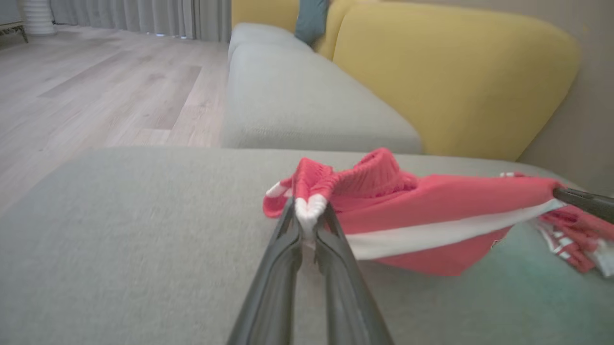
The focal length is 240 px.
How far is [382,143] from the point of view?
0.638 meters

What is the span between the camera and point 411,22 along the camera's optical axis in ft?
2.726

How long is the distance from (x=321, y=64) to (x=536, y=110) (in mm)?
845

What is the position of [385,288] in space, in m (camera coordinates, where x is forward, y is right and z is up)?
(0.219, 0.074, -0.099)

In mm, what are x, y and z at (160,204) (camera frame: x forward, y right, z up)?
(261, -164, -24)

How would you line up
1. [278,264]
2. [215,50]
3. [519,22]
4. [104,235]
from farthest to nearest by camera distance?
[215,50]
[519,22]
[104,235]
[278,264]

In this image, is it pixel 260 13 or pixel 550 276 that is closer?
pixel 550 276

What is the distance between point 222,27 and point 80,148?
2.867 metres

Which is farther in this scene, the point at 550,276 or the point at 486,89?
the point at 486,89

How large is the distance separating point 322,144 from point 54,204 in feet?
1.577

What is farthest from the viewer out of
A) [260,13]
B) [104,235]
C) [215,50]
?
[215,50]

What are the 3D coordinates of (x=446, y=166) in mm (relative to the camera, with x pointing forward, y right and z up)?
(453, 272, 32)

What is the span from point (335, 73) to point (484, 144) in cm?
65.4

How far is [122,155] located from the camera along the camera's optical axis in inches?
13.23

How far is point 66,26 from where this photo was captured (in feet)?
8.207

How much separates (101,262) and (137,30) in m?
3.777

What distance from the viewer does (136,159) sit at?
1.079 ft

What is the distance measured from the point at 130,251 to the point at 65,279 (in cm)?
5.0

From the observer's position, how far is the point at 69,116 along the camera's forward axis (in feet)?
3.429

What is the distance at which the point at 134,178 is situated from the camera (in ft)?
0.960

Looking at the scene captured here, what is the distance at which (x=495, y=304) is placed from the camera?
0.225m

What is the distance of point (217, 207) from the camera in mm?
268

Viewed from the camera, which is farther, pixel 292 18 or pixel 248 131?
pixel 292 18
